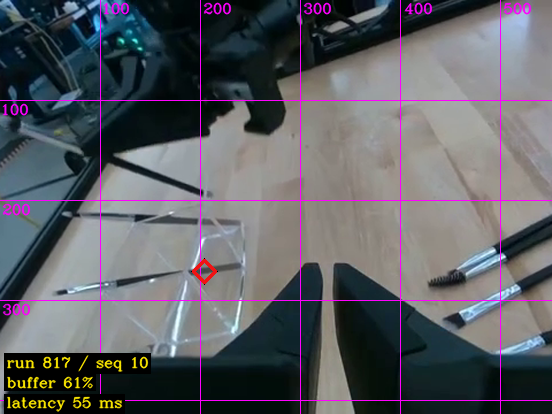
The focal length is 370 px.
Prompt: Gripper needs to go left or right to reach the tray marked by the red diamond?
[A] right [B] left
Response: [B] left

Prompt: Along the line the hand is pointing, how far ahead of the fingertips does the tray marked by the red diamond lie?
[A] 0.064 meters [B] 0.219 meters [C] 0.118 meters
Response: [B] 0.219 meters

